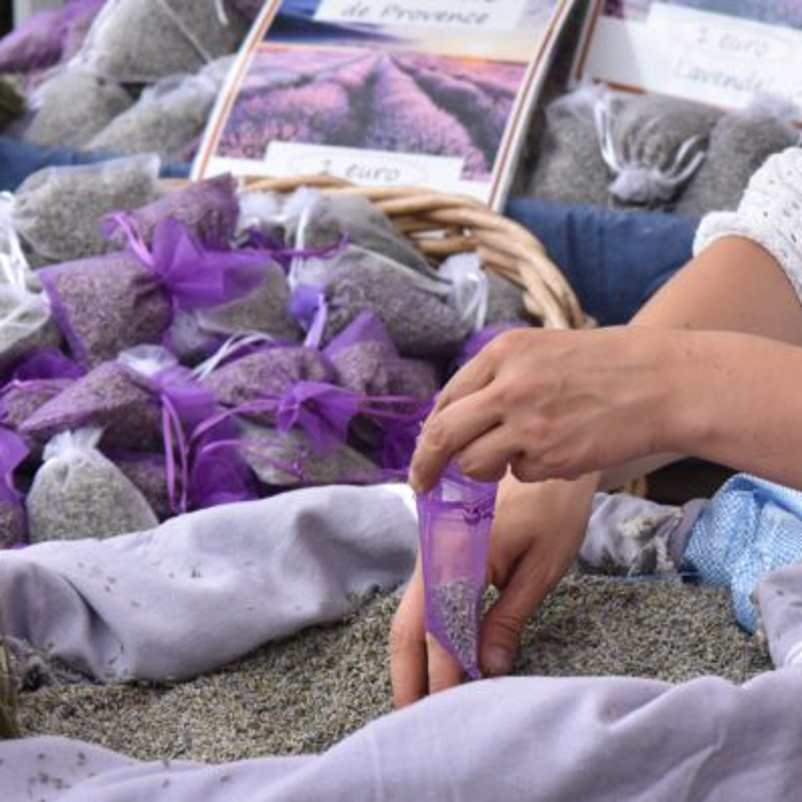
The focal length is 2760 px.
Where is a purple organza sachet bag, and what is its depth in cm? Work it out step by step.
Position in the image: (455, 562)
Opposite edges: (455, 467), (465, 671)
Apparent size = √((465 − 455)² + (671 − 467)²) = 204 px
Real size ≈ 10.6 cm
Depth = focal length × real size ÷ apparent size = 2760 × 10.6 ÷ 204 = 143.4 cm
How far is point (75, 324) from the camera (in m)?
2.03
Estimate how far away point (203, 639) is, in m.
1.48
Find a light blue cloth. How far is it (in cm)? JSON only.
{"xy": [774, 540], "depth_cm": 151.6}
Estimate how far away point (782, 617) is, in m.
1.39
